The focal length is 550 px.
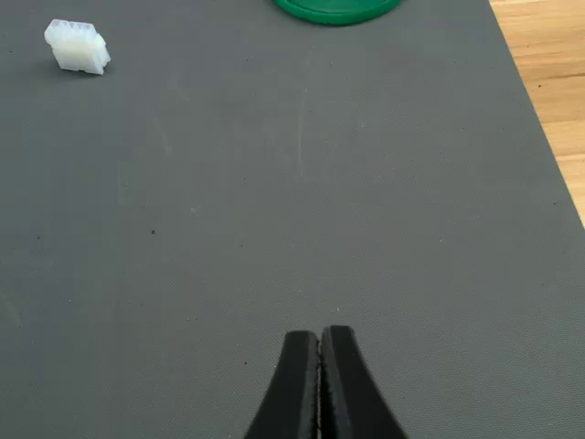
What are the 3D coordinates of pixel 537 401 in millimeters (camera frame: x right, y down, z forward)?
(88, 66, 202)

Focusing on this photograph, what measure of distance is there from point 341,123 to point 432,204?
62mm

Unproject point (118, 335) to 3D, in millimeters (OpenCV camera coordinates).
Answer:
(-69, 46, 222)

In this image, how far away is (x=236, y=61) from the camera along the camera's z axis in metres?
0.298

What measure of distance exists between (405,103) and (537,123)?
0.205ft

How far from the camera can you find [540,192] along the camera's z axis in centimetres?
24.7

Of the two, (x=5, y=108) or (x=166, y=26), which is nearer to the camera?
(x=5, y=108)

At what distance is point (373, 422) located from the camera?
131 millimetres

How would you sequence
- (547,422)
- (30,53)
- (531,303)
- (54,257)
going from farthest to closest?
(30,53)
(54,257)
(531,303)
(547,422)

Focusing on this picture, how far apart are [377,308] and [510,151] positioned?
10.2 centimetres

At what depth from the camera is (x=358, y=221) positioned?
0.244m

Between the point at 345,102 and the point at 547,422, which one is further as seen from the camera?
the point at 345,102

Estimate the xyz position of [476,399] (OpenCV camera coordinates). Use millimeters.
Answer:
(67, 65, 203)

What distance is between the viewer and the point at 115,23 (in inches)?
12.47

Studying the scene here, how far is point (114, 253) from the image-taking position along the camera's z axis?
241mm

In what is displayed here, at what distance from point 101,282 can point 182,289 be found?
0.035m

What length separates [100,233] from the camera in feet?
0.809

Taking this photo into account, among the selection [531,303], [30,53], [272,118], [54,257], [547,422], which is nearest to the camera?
[547,422]

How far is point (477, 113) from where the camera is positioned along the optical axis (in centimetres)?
27.2

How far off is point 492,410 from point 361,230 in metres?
0.086

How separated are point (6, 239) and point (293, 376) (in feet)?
0.546

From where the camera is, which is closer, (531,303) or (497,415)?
(497,415)

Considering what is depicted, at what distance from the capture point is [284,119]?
276mm
